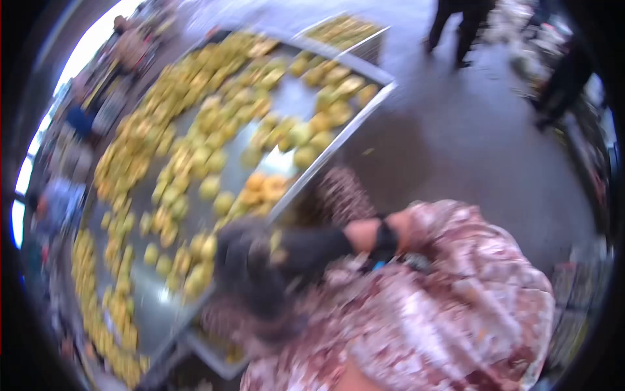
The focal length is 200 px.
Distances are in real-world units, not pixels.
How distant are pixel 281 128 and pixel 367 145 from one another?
662mm

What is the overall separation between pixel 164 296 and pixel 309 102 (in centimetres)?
82.0

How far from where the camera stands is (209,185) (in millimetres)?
535

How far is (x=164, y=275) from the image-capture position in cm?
46.9

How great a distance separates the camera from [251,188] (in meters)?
0.492

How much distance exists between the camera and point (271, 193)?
48.7 cm

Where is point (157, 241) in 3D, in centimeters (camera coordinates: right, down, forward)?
(-52.5, 16.0, 48.5)

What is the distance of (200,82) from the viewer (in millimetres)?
629

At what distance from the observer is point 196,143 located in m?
0.570

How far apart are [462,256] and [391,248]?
0.116 metres

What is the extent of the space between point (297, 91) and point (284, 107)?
0.077 m

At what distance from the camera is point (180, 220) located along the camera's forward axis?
1.672ft

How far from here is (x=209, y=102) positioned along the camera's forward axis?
1.968ft

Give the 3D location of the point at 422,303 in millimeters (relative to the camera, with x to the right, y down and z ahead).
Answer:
(100, 105, 150)

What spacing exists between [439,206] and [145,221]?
0.814m

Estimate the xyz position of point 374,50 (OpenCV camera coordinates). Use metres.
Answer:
(0.340, -0.841, 0.931)

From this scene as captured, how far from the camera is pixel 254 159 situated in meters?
0.547

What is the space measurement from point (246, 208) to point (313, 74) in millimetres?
482
